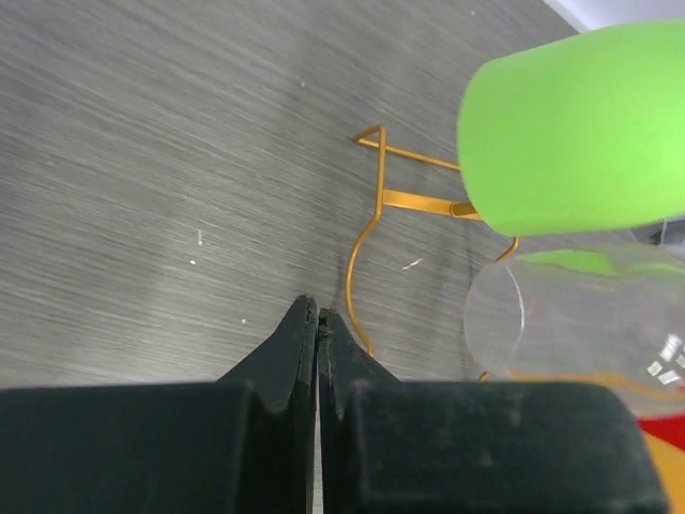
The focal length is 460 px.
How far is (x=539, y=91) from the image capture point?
0.588 ft

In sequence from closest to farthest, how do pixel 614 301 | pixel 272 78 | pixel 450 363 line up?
pixel 614 301, pixel 272 78, pixel 450 363

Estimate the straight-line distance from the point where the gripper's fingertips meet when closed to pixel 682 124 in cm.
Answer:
13.7

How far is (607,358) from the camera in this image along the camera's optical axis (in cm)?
18.3

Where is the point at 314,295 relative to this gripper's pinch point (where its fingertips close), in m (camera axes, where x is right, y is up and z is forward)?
(-0.014, -0.011, 0.214)

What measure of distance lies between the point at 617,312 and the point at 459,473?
0.597ft

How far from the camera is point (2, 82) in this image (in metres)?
0.262

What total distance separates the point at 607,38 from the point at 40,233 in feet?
0.997

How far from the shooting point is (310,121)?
1.195 ft

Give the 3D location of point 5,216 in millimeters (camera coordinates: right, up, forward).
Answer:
(-197, 23, 262)

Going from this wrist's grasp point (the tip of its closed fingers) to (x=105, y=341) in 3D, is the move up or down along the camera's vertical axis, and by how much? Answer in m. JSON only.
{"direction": "down", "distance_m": 0.035}

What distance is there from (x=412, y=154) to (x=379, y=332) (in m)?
0.158

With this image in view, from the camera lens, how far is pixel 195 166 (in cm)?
31.8

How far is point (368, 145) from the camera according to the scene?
0.389 m

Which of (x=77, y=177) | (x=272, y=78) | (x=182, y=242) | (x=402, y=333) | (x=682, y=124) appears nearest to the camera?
(x=682, y=124)

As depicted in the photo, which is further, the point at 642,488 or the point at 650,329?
the point at 650,329

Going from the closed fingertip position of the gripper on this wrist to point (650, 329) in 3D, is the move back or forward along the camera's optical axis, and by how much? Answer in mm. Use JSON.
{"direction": "forward", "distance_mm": 26}

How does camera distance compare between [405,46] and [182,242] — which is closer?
[182,242]

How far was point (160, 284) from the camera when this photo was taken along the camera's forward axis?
30.5cm

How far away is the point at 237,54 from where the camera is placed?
335 mm

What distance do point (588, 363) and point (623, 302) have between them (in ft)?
0.091

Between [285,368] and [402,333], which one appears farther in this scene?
[402,333]

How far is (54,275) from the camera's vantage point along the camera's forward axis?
27.4 centimetres

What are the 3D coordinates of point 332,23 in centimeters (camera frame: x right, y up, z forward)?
(-0.9, 19.1, 37.6)

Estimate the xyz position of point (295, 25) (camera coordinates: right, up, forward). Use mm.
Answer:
(-37, 181, 359)

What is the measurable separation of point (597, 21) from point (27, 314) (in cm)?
63.5

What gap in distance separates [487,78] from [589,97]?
47 mm
